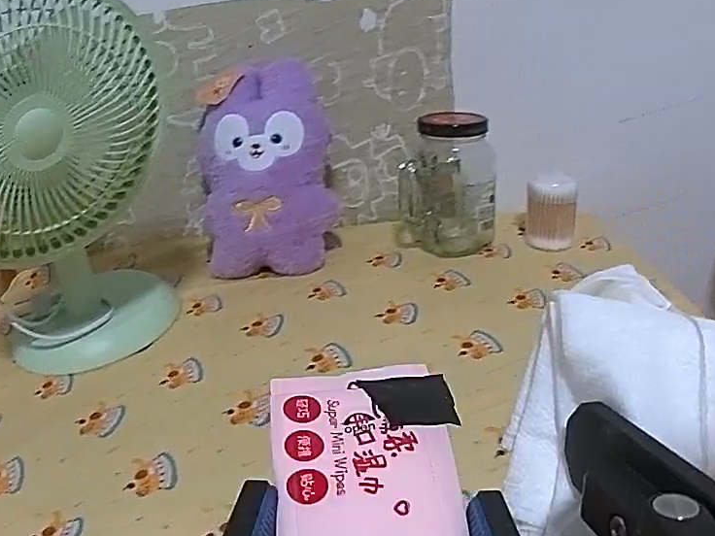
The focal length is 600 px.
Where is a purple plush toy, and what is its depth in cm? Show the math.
Pixel: (272, 208)
Endpoints: (204, 176), (325, 163)
Size in the image = √((325 − 204)² + (176 − 163)²) = 122 px
True size ≈ 12.4 cm
Depth = focal length × true size ÷ size in the image = 600 × 12.4 ÷ 122 = 61.0 cm
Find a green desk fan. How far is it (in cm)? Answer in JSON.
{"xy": [23, 116], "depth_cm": 32.8}
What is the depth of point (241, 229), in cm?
57.6
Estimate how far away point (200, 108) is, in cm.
61.2
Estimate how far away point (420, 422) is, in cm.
13.5
